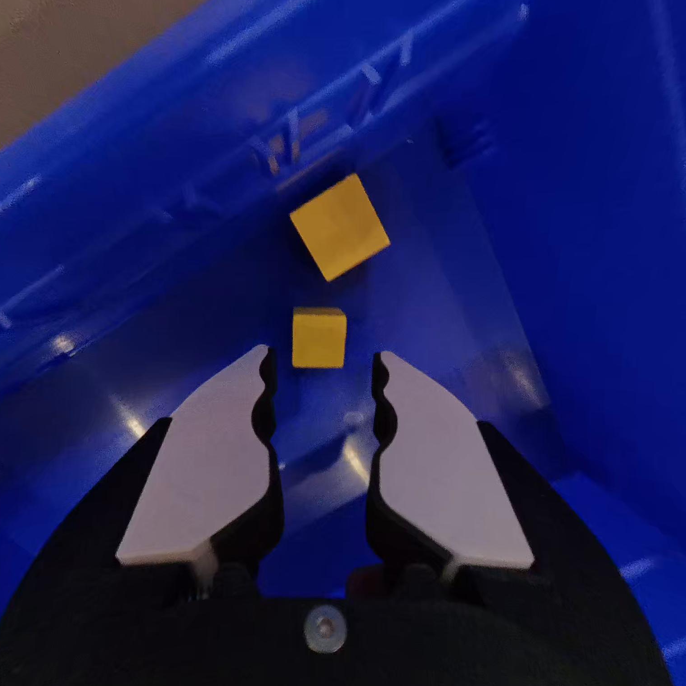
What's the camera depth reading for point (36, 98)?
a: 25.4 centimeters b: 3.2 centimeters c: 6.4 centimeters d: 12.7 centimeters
d
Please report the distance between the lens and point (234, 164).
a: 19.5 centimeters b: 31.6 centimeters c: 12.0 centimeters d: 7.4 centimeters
d
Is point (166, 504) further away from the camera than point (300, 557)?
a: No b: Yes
a
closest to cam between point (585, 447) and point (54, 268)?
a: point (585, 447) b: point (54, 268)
b
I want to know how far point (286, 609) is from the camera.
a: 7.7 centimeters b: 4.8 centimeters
b
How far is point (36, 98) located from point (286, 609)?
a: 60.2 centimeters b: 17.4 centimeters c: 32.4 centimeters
b
